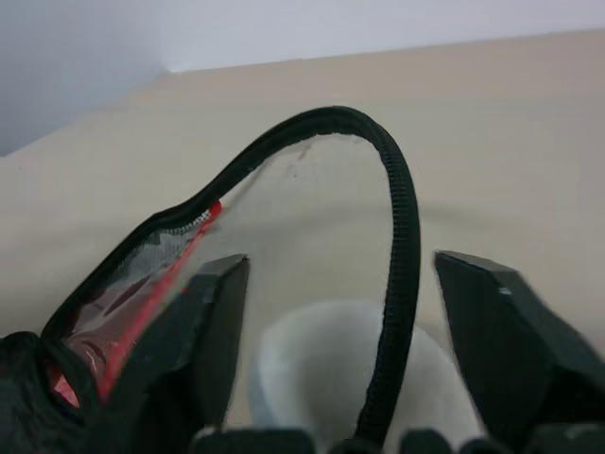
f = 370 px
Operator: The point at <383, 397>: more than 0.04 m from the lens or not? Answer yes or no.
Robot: yes
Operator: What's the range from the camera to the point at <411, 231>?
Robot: 0.087 m
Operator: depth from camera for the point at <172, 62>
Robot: 0.784 m
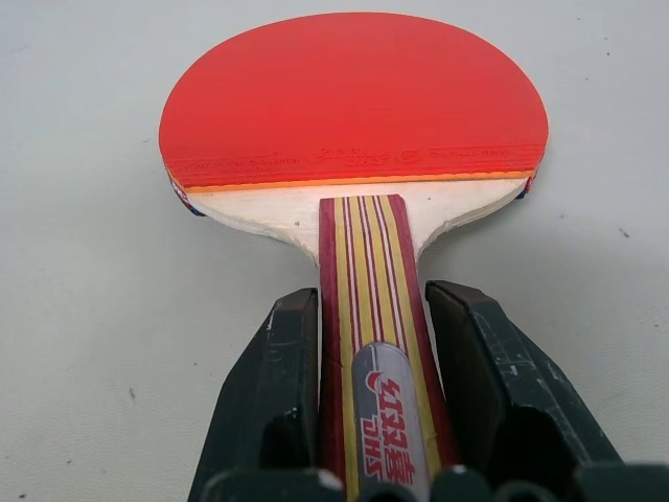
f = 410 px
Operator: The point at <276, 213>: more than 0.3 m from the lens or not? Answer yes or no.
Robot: no
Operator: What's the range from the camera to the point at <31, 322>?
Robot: 0.128 m
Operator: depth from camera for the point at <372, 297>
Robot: 0.099 m
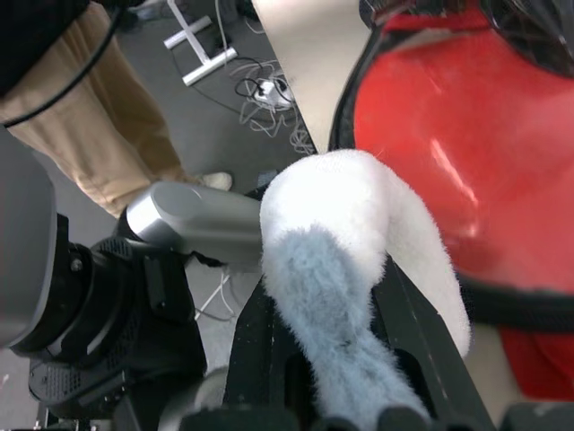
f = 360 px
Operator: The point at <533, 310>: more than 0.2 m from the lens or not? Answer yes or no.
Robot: no
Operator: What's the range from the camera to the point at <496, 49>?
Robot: 0.181 m
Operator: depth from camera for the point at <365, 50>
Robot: 0.210 m
